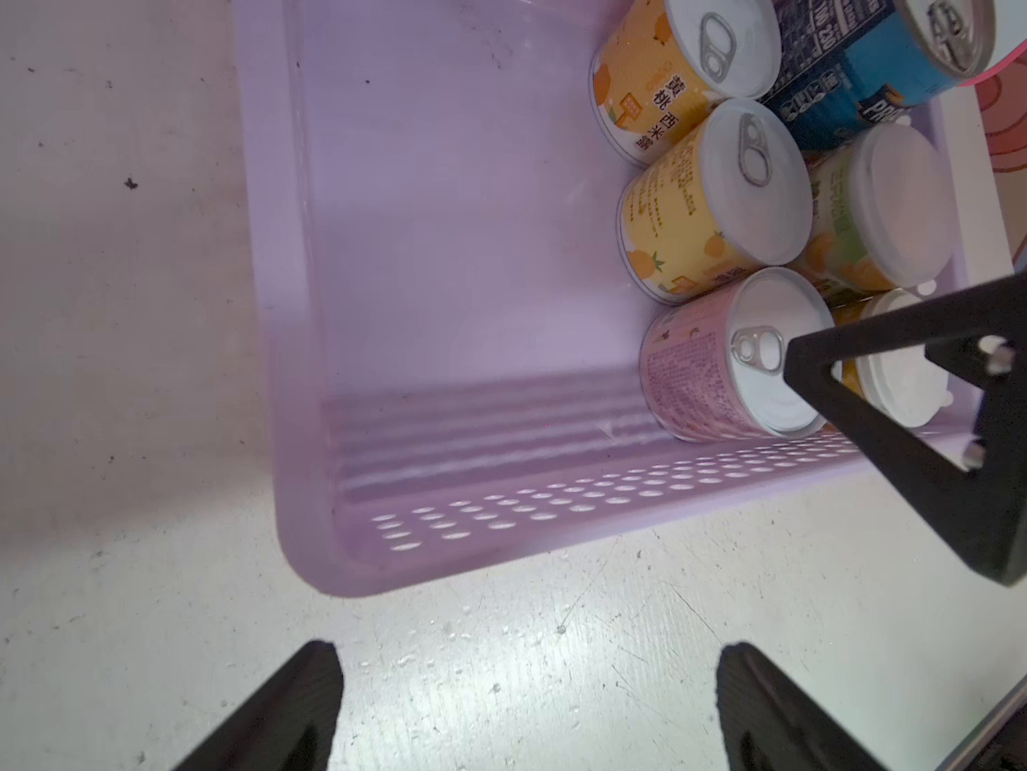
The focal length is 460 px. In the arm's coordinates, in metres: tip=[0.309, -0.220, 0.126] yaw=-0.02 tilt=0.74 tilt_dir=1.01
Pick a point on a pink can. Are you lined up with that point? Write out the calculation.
Pink can: pixel (701, 380)
Where the gripper would land, going straight down: (415, 572)
Offset right in the picture ≈ 0.121 m
Offset up in the picture ≈ 0.078 m
Picture right, in the arm's axes = (cos(yaw), sin(yaw)) = (cos(-0.02), sin(-0.02)) = (1.000, -0.020)
Picture up, in the arm's axes = (-sin(yaw), cos(yaw)) = (0.020, 1.000)
Move = offset right × picture right + offset up × picture up = 0.121 × (1.000, -0.020) + 0.078 × (0.020, 1.000) = (0.123, 0.076) m
Goal = tip + move = (0.309, -0.220) + (0.123, 0.076) = (0.432, -0.144) m
Distance to move = √(0.123² + 0.076²) = 0.145 m
Lined up (within 0.02 m)? 0.145 ≥ 0.02, so no
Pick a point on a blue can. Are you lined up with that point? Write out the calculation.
Blue can: pixel (867, 78)
Where the gripper would land, going straight down: (415, 572)
Offset right in the picture ≈ 0.184 m
Offset up in the picture ≈ 0.209 m
Picture right, in the arm's axes = (cos(yaw), sin(yaw)) = (cos(-0.02), sin(-0.02)) = (1.000, -0.020)
Picture up, in the arm's axes = (-sin(yaw), cos(yaw)) = (0.020, 1.000)
Move = offset right × picture right + offset up × picture up = 0.184 × (1.000, -0.020) + 0.209 × (0.020, 1.000) = (0.188, 0.205) m
Goal = tip + move = (0.309, -0.220) + (0.188, 0.205) = (0.497, -0.015) m
Distance to move = √(0.188² + 0.205²) = 0.278 m
Lined up (within 0.02 m)? 0.278 ≥ 0.02, so no
